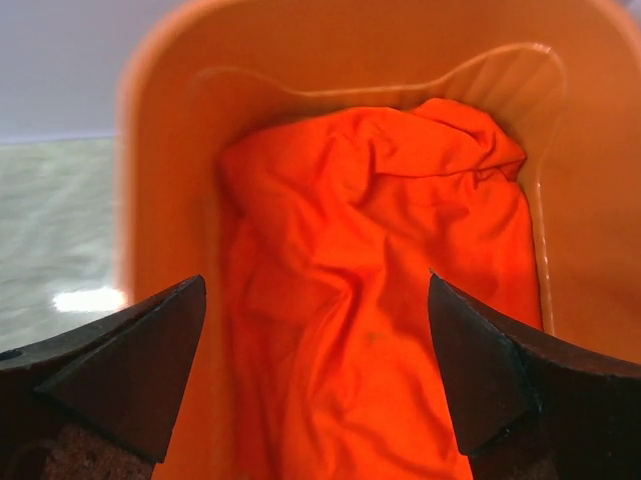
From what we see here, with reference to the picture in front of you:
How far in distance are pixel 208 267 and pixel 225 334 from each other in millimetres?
59

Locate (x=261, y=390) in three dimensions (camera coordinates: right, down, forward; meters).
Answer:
(-0.055, 0.127, 0.325)

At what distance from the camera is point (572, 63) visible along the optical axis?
0.780 ft

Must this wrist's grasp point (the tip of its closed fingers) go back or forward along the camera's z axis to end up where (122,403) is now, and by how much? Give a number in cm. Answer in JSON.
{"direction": "back", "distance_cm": 5.8}

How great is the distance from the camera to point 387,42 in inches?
10.17

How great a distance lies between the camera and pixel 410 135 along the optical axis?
32.5 centimetres

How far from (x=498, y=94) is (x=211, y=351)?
292mm

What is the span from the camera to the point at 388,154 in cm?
32.9

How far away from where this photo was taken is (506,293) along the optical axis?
0.313m

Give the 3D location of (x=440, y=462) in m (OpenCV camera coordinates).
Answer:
(0.083, 0.167, 0.291)

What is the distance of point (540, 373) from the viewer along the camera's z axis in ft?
0.227

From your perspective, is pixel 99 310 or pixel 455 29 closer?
pixel 455 29

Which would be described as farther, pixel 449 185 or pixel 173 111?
pixel 449 185

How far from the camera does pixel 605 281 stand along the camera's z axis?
0.772 feet

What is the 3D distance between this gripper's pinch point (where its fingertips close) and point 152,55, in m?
0.156

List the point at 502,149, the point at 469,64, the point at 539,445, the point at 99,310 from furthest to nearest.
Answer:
the point at 99,310 > the point at 502,149 > the point at 469,64 > the point at 539,445

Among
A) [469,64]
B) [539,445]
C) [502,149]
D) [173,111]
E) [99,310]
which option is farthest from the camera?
[99,310]

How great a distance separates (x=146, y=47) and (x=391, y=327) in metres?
0.251

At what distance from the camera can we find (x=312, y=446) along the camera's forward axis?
1.007ft

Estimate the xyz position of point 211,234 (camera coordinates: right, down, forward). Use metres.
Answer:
(-0.090, -0.003, 0.304)

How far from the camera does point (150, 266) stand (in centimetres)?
21.8

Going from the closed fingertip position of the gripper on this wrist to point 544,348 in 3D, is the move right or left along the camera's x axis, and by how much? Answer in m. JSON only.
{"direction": "right", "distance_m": 0.050}

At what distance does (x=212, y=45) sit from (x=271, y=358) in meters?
0.237

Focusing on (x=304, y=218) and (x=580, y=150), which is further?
(x=304, y=218)

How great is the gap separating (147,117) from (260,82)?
97mm

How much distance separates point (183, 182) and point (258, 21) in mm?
111

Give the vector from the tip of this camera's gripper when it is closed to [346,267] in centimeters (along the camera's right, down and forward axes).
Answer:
(2.0, 0.6, 17.4)
